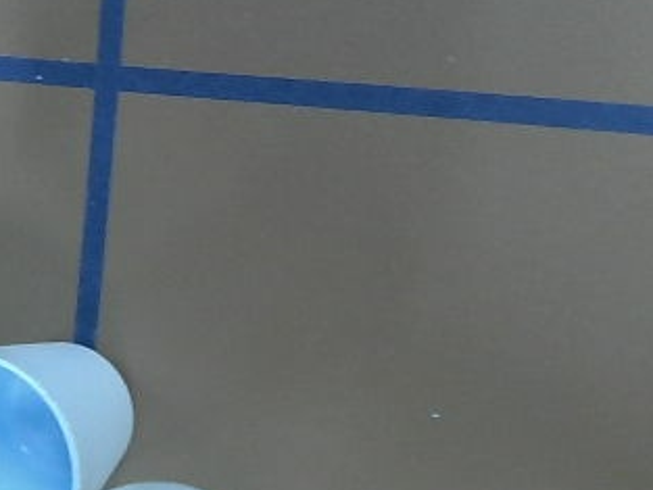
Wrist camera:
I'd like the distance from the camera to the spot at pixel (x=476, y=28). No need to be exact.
approx. 35 cm

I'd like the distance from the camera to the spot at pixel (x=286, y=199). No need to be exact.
approx. 37 cm

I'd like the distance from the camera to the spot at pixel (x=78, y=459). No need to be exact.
approx. 29 cm

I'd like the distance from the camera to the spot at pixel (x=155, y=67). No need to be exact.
approx. 37 cm

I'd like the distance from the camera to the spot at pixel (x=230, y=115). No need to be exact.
approx. 37 cm

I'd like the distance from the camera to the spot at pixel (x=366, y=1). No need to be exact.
approx. 36 cm

